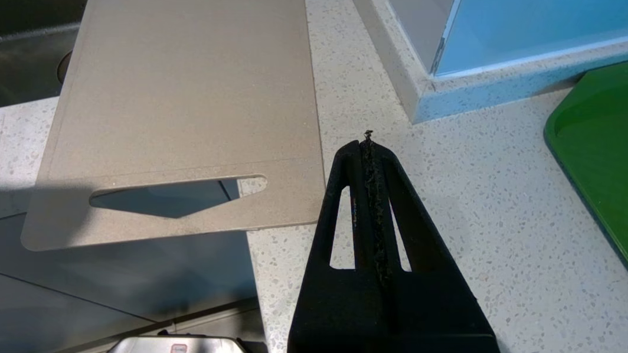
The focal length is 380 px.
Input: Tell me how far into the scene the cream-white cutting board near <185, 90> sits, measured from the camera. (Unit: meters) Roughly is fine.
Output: Roughly 0.39 m.
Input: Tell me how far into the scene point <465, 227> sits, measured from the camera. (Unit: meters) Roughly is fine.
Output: It's 0.32 m away.
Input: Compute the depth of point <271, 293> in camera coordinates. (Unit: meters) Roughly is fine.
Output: I'd estimate 0.30 m.
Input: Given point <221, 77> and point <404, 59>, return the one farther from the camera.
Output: Point <221, 77>, by depth.
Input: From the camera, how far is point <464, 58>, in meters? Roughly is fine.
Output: 0.32 m or so.
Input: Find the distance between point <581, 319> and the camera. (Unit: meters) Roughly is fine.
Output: Maybe 0.28 m.
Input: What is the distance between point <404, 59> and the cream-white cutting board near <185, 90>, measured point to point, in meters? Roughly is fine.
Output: Estimated: 0.22 m.
